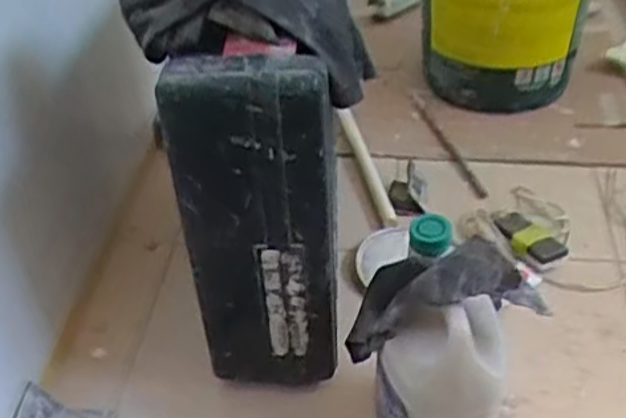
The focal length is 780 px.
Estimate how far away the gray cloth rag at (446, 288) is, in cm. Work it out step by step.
Edge pixels: (344, 345), (540, 294)
Actual size ≈ 18.4 cm
Apparent size = √((540 - 344)² + (345 - 294)²) = 203 px
Depth = focal length × actual size / apparent size = 780 × 18.4 / 203 = 70.7 cm
